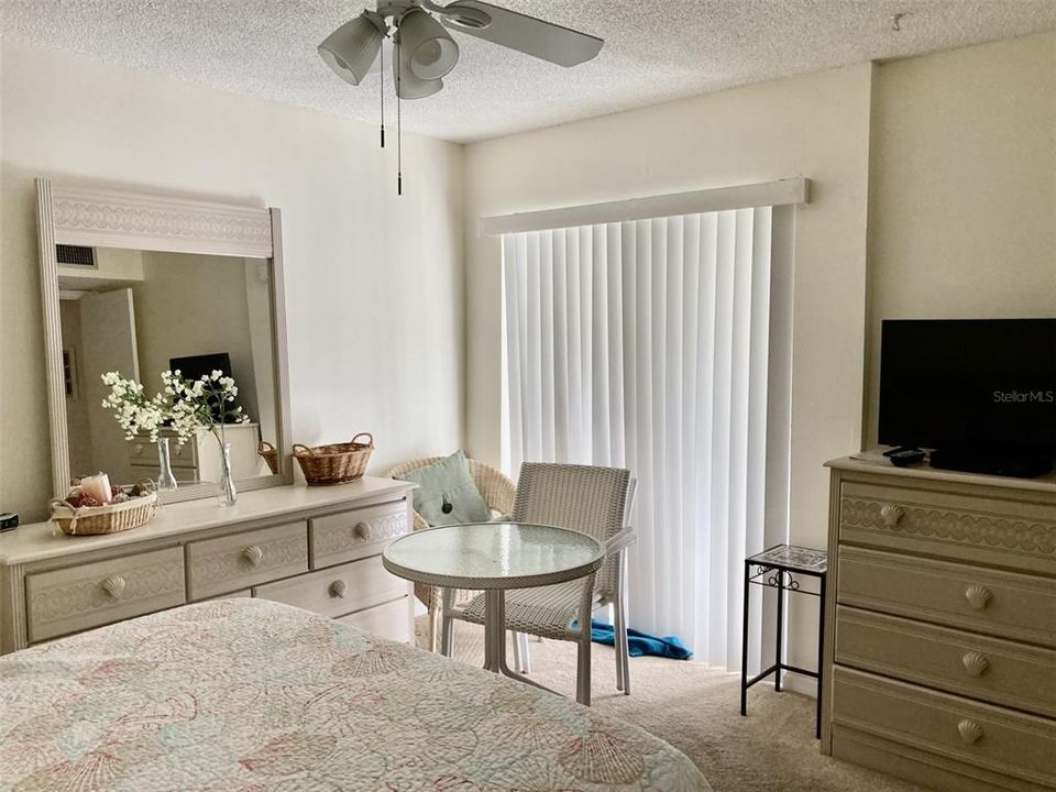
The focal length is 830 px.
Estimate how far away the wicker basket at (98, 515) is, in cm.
264.5
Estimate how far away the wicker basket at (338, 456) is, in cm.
348.6
